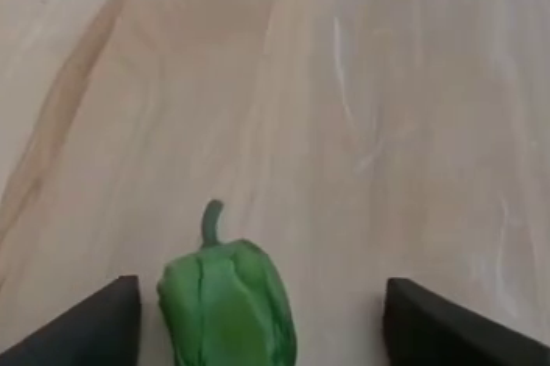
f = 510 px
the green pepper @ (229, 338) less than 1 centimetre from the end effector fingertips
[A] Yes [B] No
B
